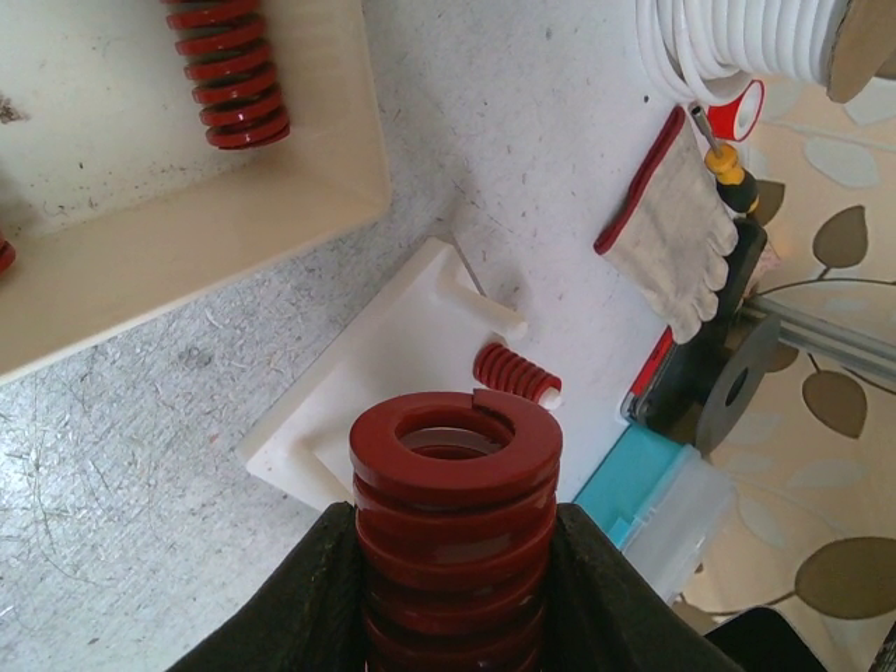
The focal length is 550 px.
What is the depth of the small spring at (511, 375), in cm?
36.1
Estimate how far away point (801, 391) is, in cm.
75.4
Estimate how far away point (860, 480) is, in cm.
67.0
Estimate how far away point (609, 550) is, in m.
0.071
